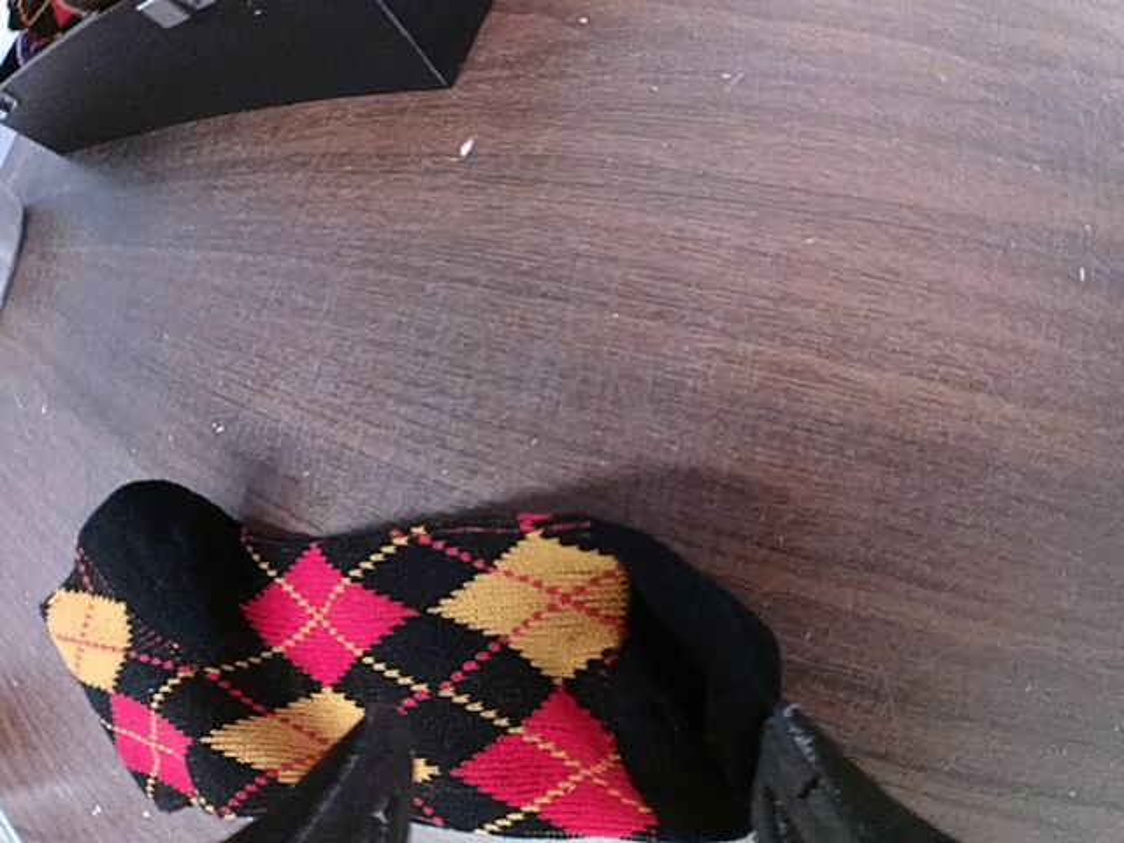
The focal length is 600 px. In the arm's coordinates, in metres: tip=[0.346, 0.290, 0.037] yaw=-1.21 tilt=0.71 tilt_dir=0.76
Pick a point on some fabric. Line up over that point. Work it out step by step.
Fabric: at (583, 689)
Where the gripper would land: (599, 720)
Gap right in the picture ≈ -0.004 m
Gap up in the picture ≈ 0.006 m
Picture right, in the arm's axes = (cos(yaw), sin(yaw)) = (cos(-1.21), sin(-1.21)) = (0.353, -0.936)
Picture up, in the arm's axes = (-sin(yaw), cos(yaw)) = (0.936, 0.353)
Move = gap right × picture right + gap up × picture up = -0.004 × (0.353, -0.936) + 0.006 × (0.936, 0.353) = (0.004, 0.006) m
Target = tip + move = (0.346, 0.290) + (0.004, 0.006) = (0.350, 0.296) m
Length of the move = √(0.004² + 0.006²) = 0.007 m
Lined up to begin with (within 0.02 m)? 0.007 < 0.02, so yes
